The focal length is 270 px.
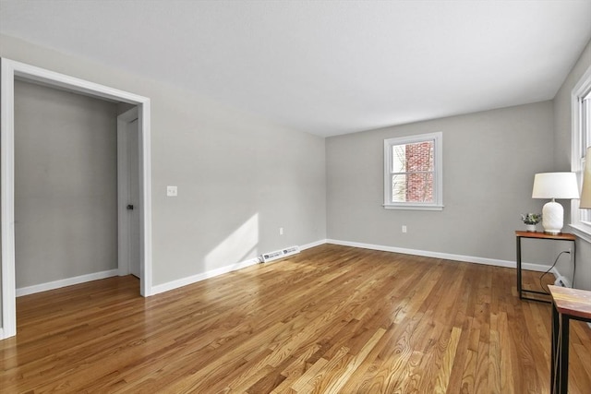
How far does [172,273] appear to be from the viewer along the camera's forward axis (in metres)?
3.14

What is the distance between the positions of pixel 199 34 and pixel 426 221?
4246mm

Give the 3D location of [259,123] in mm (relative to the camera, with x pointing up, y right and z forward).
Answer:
(1195, -590, 4336)

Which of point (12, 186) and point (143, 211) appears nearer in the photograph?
point (12, 186)

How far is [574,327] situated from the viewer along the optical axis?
2.20 meters

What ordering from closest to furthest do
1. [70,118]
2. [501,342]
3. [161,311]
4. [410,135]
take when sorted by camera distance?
1. [501,342]
2. [161,311]
3. [70,118]
4. [410,135]

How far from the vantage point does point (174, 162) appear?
3.19m

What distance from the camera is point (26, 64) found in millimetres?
2176

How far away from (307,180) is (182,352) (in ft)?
12.9

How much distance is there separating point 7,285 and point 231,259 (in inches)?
87.3

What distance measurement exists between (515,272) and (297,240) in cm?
331

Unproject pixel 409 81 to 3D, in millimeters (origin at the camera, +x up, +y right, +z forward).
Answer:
(1287, 1272, 2988)

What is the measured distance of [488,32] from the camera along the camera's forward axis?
2.09 meters

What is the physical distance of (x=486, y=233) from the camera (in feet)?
13.3

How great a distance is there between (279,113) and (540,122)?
3.66 meters

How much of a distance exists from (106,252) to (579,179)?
562 centimetres

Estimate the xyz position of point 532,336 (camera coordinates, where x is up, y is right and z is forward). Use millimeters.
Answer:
(-1054, 1790, 2025)

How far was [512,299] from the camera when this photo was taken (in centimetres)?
273

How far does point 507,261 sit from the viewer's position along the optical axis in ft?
12.8

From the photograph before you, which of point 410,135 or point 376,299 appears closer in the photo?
point 376,299

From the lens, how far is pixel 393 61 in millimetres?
2537

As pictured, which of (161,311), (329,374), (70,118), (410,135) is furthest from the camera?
(410,135)
